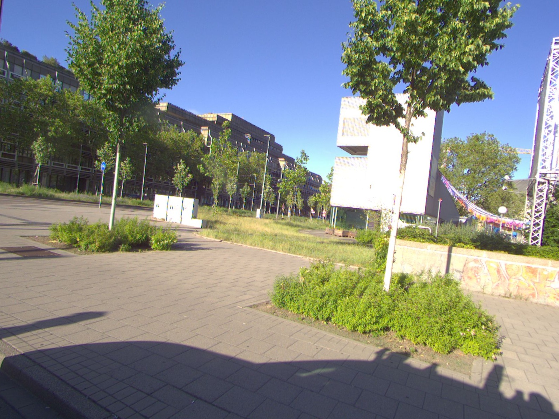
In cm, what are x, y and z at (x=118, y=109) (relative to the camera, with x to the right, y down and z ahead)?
(-400, -239, 893)

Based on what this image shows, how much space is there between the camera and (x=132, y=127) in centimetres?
909

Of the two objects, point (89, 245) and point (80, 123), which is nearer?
point (89, 245)

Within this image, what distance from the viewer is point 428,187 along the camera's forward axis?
31120mm

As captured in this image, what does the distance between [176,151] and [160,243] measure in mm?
70427

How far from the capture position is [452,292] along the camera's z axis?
4.73 meters

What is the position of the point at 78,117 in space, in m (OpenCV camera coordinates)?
(-31.69, -13.98, 56.68)

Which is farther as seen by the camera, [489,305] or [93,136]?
[93,136]

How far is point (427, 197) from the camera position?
102ft

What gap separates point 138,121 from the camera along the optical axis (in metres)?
9.19

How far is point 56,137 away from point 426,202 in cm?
4969

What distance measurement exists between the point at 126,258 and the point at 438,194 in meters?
35.4

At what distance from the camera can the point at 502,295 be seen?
7425 millimetres

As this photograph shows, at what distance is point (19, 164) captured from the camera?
59.2m

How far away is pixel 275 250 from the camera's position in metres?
11.0

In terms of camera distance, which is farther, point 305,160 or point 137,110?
point 305,160

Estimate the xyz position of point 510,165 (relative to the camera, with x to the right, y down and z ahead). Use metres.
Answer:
(44.73, -8.23, 64.65)

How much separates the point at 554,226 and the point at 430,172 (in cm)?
1839

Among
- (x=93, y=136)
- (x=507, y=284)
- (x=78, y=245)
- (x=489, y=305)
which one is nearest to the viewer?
(x=489, y=305)

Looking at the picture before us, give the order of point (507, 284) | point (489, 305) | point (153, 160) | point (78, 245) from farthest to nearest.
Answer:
1. point (153, 160)
2. point (78, 245)
3. point (507, 284)
4. point (489, 305)

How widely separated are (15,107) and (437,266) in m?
60.4

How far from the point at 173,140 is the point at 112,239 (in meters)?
66.7

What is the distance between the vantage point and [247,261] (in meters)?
8.49
